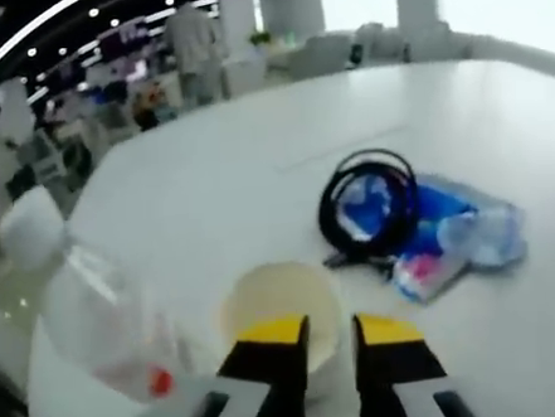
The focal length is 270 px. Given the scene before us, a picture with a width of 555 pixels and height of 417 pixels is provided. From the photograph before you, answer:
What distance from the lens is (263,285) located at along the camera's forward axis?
5.32 inches

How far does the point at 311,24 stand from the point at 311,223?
492.7 centimetres

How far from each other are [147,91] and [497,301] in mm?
2402

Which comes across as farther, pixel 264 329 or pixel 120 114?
pixel 120 114

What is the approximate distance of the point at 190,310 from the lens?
0.232 m

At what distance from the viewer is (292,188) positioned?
0.353m

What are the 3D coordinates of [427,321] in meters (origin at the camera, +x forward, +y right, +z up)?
(0.169, 0.111, -0.089)

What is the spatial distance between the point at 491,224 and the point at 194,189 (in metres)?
0.405

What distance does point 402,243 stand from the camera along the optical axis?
212 millimetres

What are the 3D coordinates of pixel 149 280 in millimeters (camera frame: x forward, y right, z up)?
(273, -149, -80)

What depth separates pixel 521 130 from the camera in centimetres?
36.6

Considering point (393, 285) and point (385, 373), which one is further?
point (393, 285)

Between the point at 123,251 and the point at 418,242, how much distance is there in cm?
35.8

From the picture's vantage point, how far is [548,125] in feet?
1.194

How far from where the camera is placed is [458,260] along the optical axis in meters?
0.180

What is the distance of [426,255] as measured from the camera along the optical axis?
0.656ft

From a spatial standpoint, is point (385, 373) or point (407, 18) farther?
point (407, 18)

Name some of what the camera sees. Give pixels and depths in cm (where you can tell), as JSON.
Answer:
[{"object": "clear plastic bottle", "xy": [101, 318]}, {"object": "round white table", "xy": [543, 135], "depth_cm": 33.5}, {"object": "black cable coil", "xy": [369, 202]}, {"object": "blue plastic packet", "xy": [447, 229], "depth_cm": 17.8}, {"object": "cream cup", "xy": [272, 301], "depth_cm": 12.9}]
